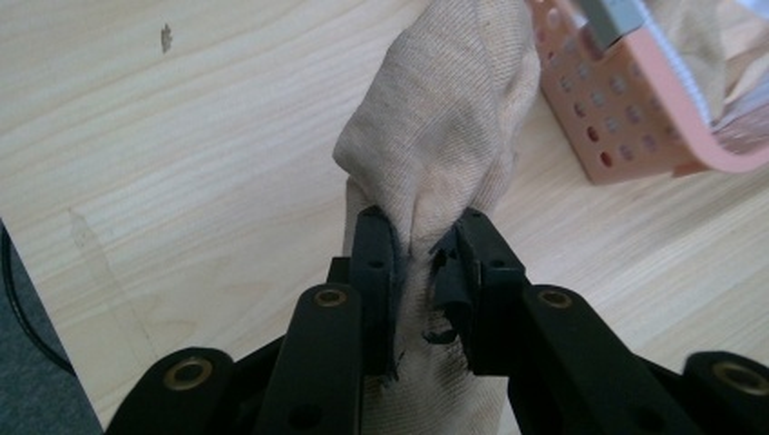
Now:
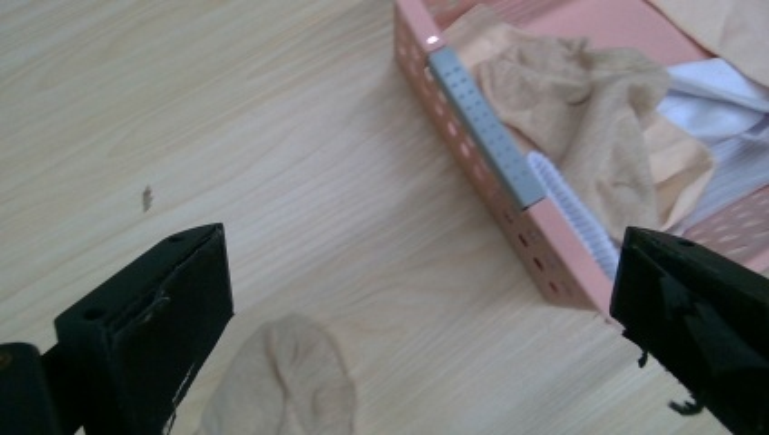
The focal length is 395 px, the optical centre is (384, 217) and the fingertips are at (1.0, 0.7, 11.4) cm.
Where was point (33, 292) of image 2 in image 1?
[32, 131]
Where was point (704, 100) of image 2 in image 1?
out of view
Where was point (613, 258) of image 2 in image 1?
[703, 111]
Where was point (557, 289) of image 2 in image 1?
[611, 158]
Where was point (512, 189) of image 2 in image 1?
[608, 15]
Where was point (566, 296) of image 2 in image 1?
[622, 164]
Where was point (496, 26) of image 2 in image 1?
out of view
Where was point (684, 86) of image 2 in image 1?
out of view
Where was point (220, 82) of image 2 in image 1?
out of view
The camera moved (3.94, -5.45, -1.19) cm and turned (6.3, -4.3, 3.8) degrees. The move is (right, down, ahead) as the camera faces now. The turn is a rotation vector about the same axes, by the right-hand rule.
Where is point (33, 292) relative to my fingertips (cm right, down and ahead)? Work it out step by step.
In image 1: (32, 131)
Lens distortion: small
With the camera's turn undone = (32, 131) rotated by (-6.3, 4.3, -3.8) degrees = (83, 200)
Shift in y = 200 − 292 = -92 px
Pixels from centre = 200 − 217 = -17 px
Depth = (focal length × move down − pixels from centre × move ahead) / shift = (395 × (-5.45) − (-17) × (-1.19)) / (-92) = (-2152.75 − 20.23) / (-92) = -2172.98 / (-92) = 23.6 cm
Right of the camera ≈ -21.2 cm
Down from the camera ≈ 4.5 cm
Offset = (right, down, depth) − fingertips = (-21.2, 4.5, 23.6) − (1.0, 0.7, 11.4) = (-22.2, 3.8, 12.2) cm
Between the fingers? no
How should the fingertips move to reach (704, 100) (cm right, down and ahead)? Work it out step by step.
In image 1: out of view, so can't triangulate
Depth ≈ 23.4 cm
Right of the camera ≈ 19.2 cm
Down from the camera ≈ -7.0 cm
Offset = (right, down, depth) − fingertips = (19.2, -7.0, 23.4) − (1.0, 0.7, 11.4) = (18.2, -7.7, 12.0) cm
Between the fingers? no
